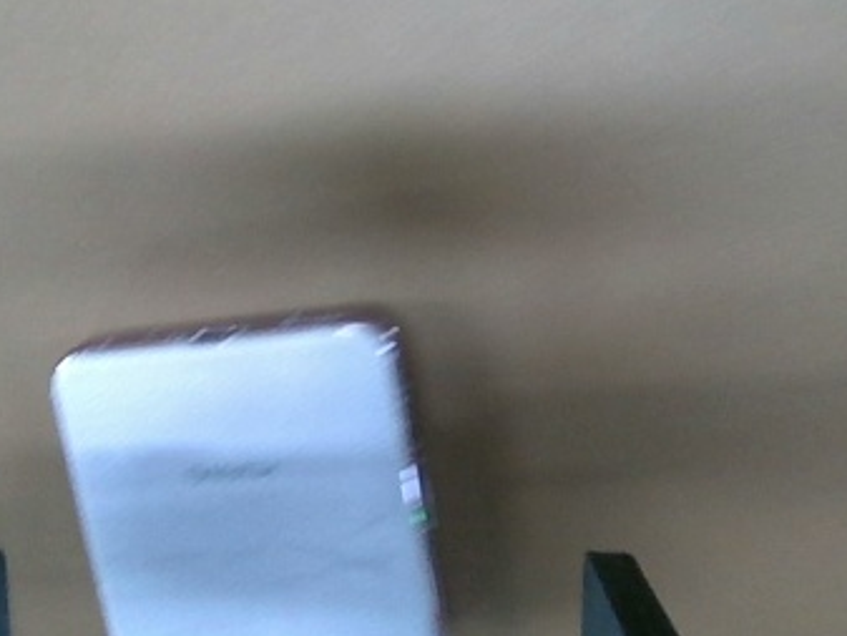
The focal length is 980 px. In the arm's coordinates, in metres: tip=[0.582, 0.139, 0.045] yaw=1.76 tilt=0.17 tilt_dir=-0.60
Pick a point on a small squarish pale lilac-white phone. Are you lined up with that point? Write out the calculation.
Small squarish pale lilac-white phone: at (247, 504)
Spot straight below the gripper: (330, 467)
Gap right in the picture ~ -0.018 m
Gap up in the picture ~ -0.010 m
Picture right, in the arm's axes = (cos(yaw), sin(yaw)) = (cos(1.76), sin(1.76)) = (-0.188, 0.982)
Picture up, in the arm's axes = (-sin(yaw), cos(yaw)) = (-0.982, -0.188)
Move = gap right * picture right + gap up * picture up = -0.018 * (-0.188, 0.982) + (-0.010) * (-0.982, -0.188) = (0.013, -0.016) m
Target = tip + move = (0.582, 0.139) + (0.013, -0.016) = (0.595, 0.123) m
Distance to move = sqrt(0.013**2 + (-0.016)**2) = 0.021 m
Lined up (within 0.02 m)? 0.021 >= 0.02, so no
